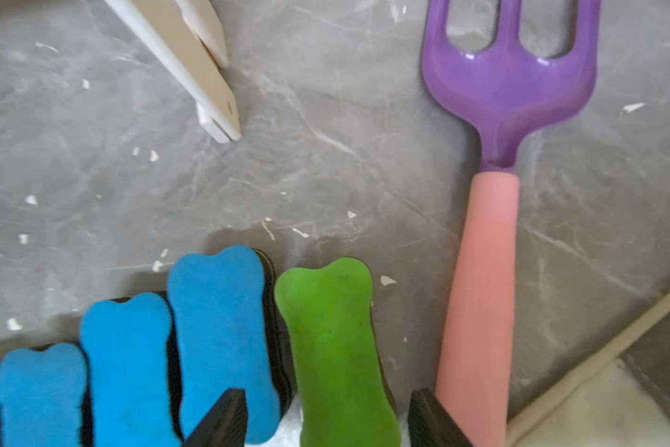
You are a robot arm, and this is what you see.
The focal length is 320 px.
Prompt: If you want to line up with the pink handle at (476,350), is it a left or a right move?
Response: Right

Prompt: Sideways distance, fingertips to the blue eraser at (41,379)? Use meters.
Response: Left by 0.114 m

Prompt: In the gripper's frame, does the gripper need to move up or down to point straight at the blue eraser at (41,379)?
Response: Down

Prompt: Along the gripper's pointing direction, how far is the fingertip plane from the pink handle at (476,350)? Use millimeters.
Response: About 24 mm

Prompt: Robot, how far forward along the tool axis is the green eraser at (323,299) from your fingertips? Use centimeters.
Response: About 3.3 cm

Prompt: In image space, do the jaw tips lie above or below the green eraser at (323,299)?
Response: Below

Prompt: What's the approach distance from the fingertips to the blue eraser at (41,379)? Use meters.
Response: About 0.025 m

